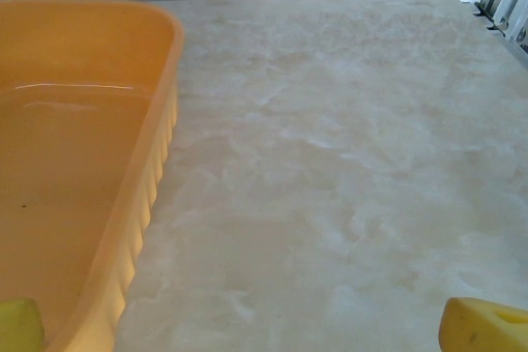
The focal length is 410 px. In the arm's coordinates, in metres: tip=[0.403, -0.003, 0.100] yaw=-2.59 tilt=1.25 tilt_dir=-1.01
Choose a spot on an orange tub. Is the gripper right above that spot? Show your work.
Orange tub: pixel (44, 99)
Going straight down, the gripper lands: below the image
Gap right in the image ≈ -0.139 m
Gap up in the image ≈ 0.195 m
Image right, in the arm's axes = (cos(yaw), sin(yaw)) = (cos(-2.59), sin(-2.59)) = (-0.852, -0.524)
Image up, in the arm's axes = (-sin(yaw), cos(yaw)) = (0.524, -0.852)
Move = gap right × image right + gap up × image up = -0.139 × (-0.852, -0.524) + 0.195 × (0.524, -0.852) = (0.221, -0.093) m
Goal = tip + move = (0.403, -0.003) + (0.221, -0.093) = (0.624, -0.096) m
Length of the move = √(0.221² + (-0.093)²) = 0.240 m
Lined up (within 0.02 m)? 0.240 ≥ 0.02, so no
